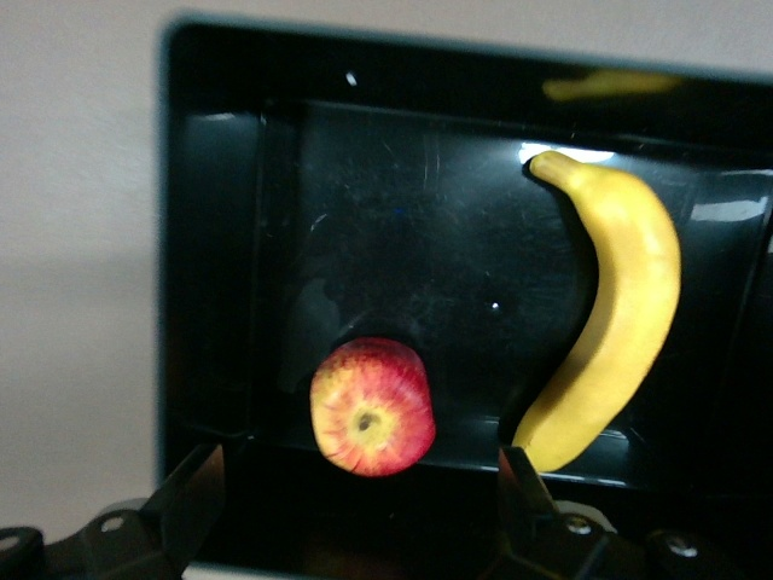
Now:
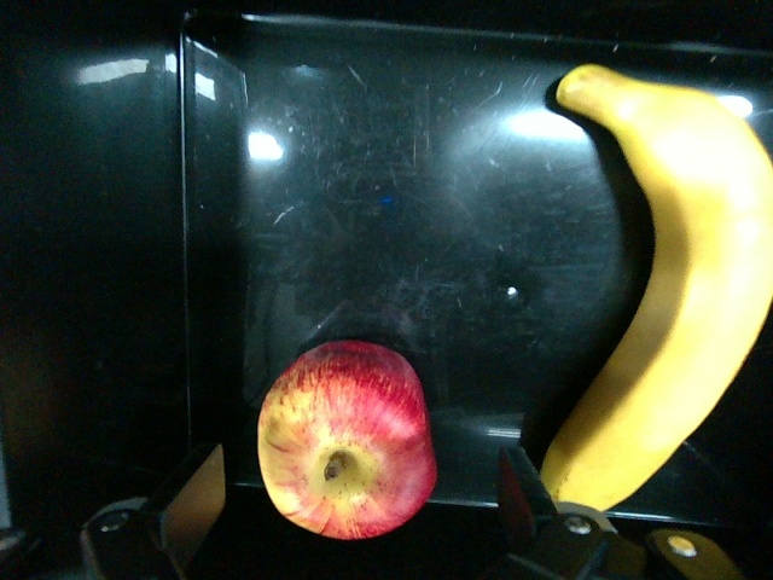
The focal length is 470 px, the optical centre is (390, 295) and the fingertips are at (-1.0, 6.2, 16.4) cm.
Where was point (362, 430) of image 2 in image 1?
[385, 397]
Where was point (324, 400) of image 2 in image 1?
[360, 375]
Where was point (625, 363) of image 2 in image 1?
[574, 361]
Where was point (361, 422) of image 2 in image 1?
[385, 391]
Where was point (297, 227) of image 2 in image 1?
[338, 253]
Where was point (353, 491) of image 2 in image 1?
[377, 440]
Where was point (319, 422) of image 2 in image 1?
[357, 390]
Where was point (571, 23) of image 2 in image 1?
[542, 117]
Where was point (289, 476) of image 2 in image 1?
[334, 427]
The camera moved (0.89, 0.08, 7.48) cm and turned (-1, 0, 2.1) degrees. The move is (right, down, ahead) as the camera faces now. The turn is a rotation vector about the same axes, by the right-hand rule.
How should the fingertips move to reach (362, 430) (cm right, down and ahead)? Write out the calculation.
Same point in image 1: (385, 397)
Lens distortion: small
Corrected for the turn = (385, 397) rotated by (1, 0, -2.1) degrees = (389, 389)
Parallax in y = 389 - 430 = -41 px
Pixels from centre = 389 - 295 = 94 px
Depth = (focal length * move down - pixels from centre * move ahead) / parallax = (470 * 0.08 - 94 * 7.48) / (-41) = (37.6 - 703.12) / (-41) = -665.52 / (-41) = 16.2 cm
Right of the camera = (x - centre x) * depth / focal length = (362 - 390) * 16.2 / 470 = -1.0 cm
Down from the camera = (y - centre y) * depth / focal length = (430 - 295) * 16.2 / 470 = 4.7 cm
From the fingertips = (right, down, depth) - fingertips = (-1.0, 4.7, 16.2) - (-1.0, 6.2, 16.4) = (0.0, -1.5, -0.2) cm
Would closing now pinch that exact spot? maybe
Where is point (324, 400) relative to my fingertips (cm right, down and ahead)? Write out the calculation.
Same point in image 1: (360, 375)
Lens distortion: small
Corrected for the turn = (360, 375) rotated by (1, 0, -2.1) degrees = (363, 368)
Parallax in x = 363 - 324 = 39 px
Pixels from centre = 363 - 390 = -27 px
Depth = (focal length * move right - pixels from centre * move ahead) / parallax = (470 * 0.89 - (-27) * 7.48) / 39 = (418.3 - (-201.96)) / 39 = 620.26 / 39 = 15.9 cm
Right of the camera = (x - centre x) * depth / focal length = (324 - 390) * 15.9 / 470 = -2.2 cm
Down from the camera = (y - centre y) * depth / focal length = (400 - 295) * 15.9 / 470 = 3.6 cm
From the fingertips = (right, down, depth) - fingertips = (-2.2, 3.6, 15.9) - (-1.0, 6.2, 16.4) = (-1.2, -2.6, -0.5) cm
Would closing now pinch that exact spot? no
